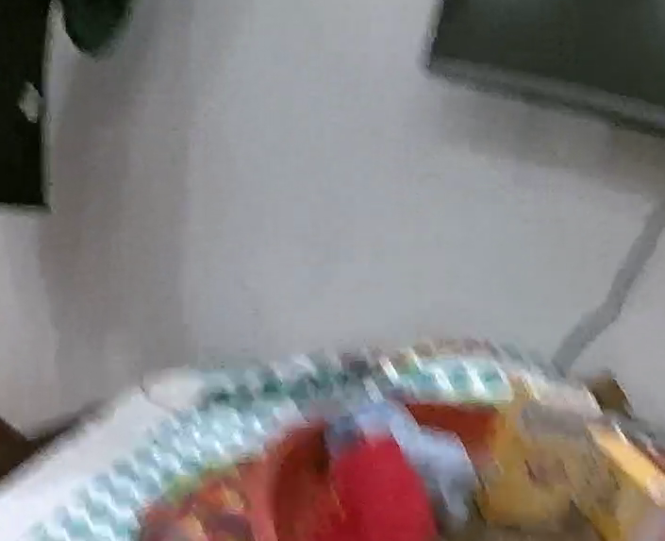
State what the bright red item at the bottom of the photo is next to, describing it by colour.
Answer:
a pale grey-blue item
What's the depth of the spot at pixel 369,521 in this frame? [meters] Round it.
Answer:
0.23
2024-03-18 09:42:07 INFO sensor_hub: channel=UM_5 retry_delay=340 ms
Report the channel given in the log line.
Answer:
UM_5
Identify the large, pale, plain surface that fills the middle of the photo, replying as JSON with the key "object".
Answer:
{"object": "wall"}
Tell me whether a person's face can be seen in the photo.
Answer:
No, there is no face in view.
